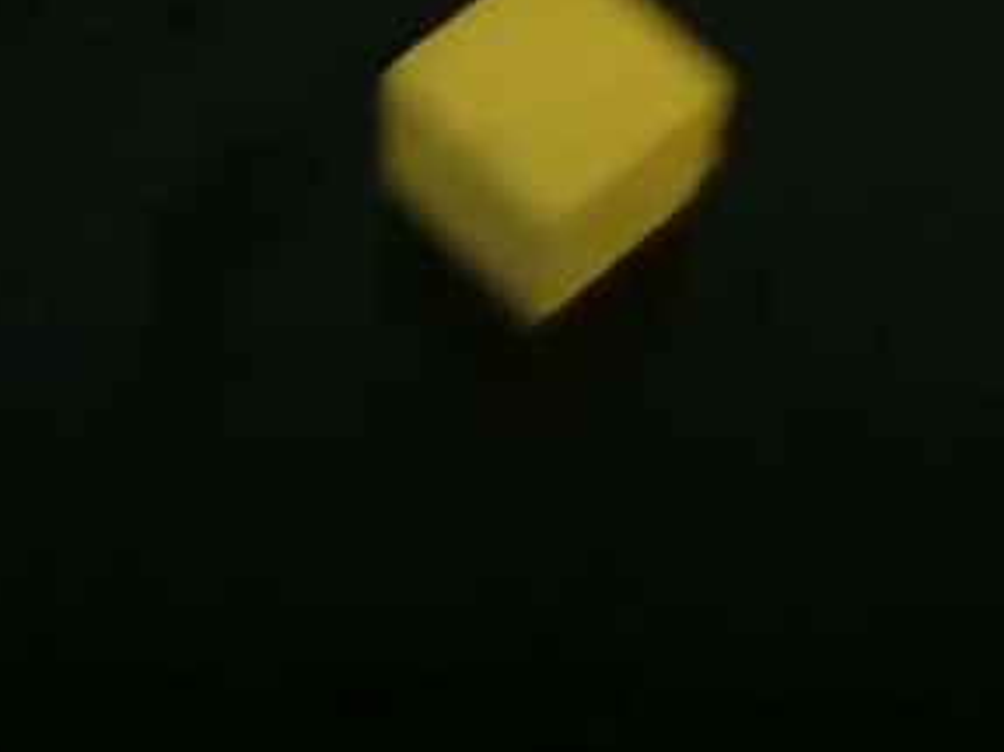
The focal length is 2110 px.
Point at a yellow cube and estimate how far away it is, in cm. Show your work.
Pixel: (554, 124)
Opposite edges: (437, 237), (662, 12)
Span in pixels = √((662 - 437)² + (237 - 12)²) = 318 px
Real span ≈ 5.1 cm
Depth = focal length · real span / span in pixels = 2110 · 5.1 / 318 = 33.8 cm
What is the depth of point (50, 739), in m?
0.33
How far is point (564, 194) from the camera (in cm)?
31.8
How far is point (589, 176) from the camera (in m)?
0.32
